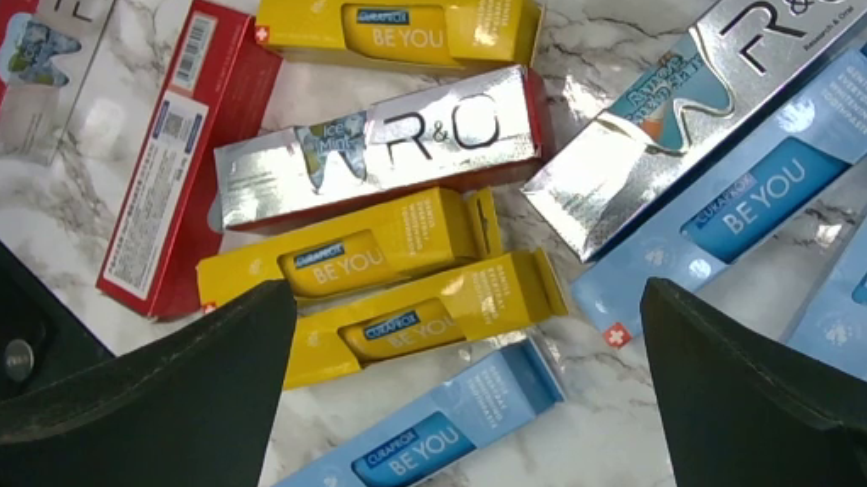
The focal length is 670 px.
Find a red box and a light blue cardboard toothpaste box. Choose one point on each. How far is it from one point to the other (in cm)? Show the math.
Red box: pixel (221, 75), depth ≈ 37.8 cm
Light blue cardboard toothpaste box: pixel (862, 97), depth ≈ 26.9 cm
Difference across the image ≈ 30.7 cm
Depth difference = 37.8 − 26.9 = 10.9 cm
Total distance = √(difference across the image² + depth difference²) = √(30.7² + 10.9²) = 32.6 cm
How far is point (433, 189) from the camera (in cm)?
33.5
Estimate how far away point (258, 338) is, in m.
0.126
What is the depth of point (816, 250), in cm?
30.0
